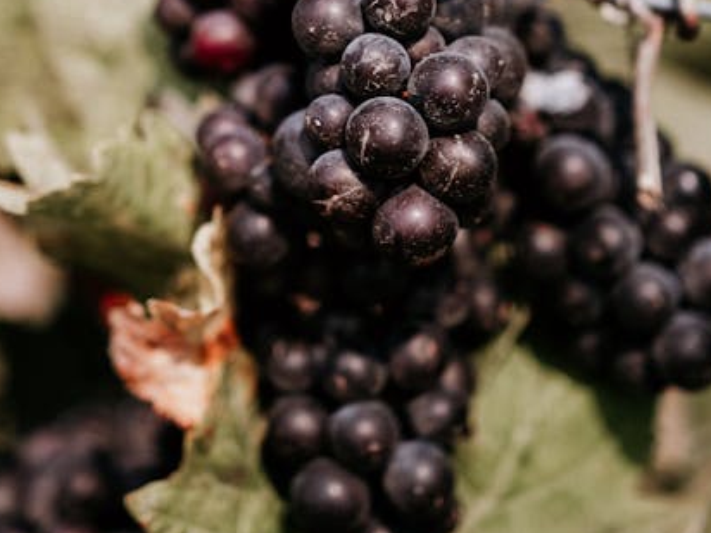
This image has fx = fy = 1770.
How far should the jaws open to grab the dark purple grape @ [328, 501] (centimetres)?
1.4 cm
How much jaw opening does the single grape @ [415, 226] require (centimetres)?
1.3 cm
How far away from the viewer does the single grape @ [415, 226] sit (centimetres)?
27.4 cm
